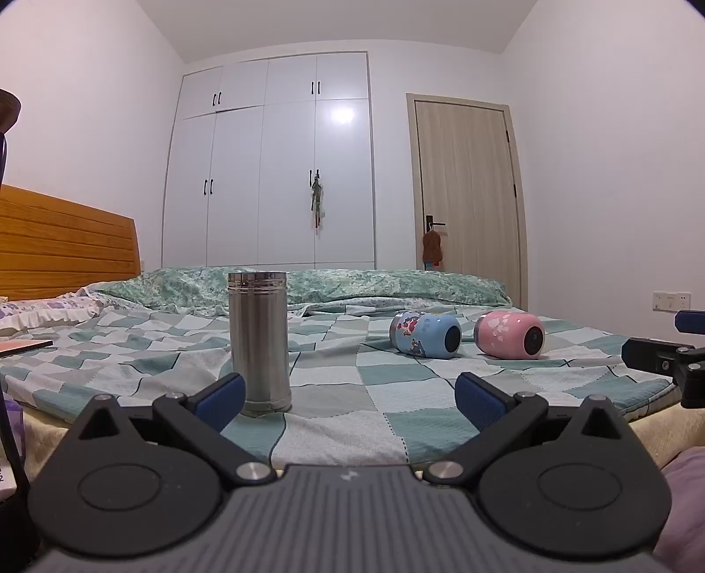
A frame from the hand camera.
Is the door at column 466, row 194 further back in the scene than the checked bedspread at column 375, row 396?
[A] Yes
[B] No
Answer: A
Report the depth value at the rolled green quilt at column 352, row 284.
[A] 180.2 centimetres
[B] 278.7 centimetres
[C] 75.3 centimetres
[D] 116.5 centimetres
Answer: D
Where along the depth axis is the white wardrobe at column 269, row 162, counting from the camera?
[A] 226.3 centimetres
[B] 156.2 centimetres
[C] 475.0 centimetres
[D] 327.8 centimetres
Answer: A
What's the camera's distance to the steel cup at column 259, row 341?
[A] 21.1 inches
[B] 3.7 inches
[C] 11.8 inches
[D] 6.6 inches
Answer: C
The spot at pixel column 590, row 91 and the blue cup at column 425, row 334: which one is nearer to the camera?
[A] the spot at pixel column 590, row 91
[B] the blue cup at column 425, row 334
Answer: B
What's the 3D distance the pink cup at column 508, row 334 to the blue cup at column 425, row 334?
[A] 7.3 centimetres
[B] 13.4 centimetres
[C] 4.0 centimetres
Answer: B
